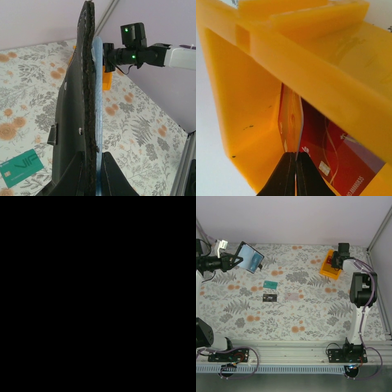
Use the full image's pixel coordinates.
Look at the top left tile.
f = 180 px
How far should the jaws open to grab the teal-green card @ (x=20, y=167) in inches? Measured across, the teal-green card @ (x=20, y=167) comes to 2 in.
